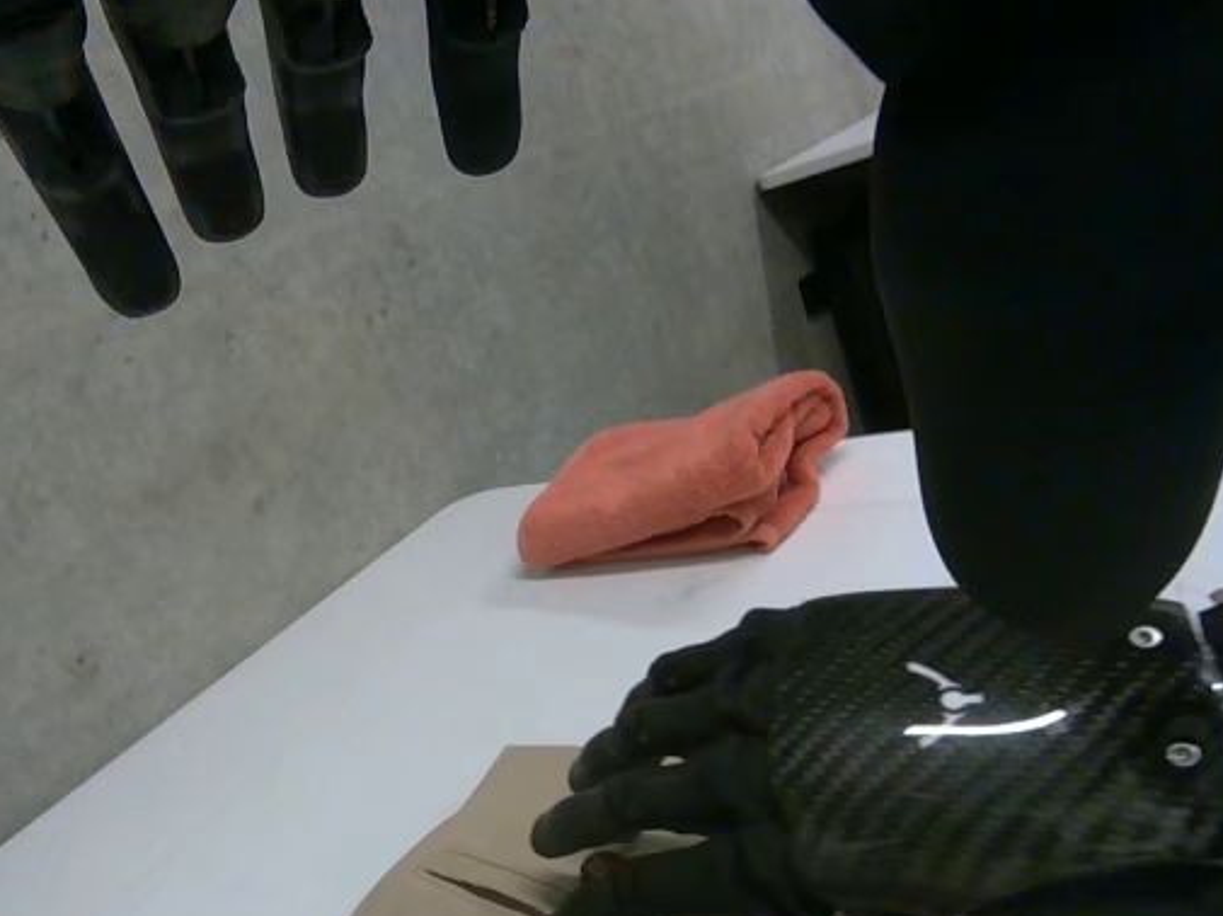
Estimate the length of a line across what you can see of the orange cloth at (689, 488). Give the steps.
Real span ≈ 24.3 cm
Edge pixels: (519, 542), (841, 442)
Apparent span = √((841 − 519)² + (542 − 442)²) = 337 px
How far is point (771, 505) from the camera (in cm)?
61.4
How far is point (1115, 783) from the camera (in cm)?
19.2
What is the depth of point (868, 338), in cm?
190.8
